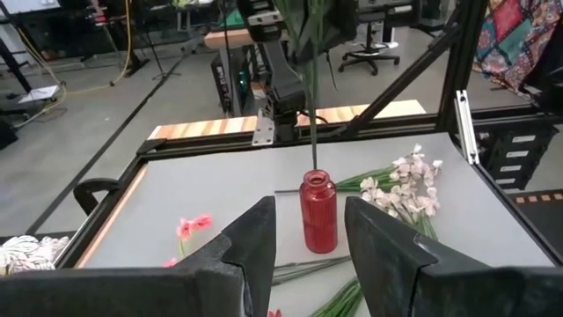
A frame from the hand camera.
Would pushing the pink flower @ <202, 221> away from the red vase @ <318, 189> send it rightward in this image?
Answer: No.
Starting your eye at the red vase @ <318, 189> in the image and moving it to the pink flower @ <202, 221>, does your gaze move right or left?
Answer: Left.
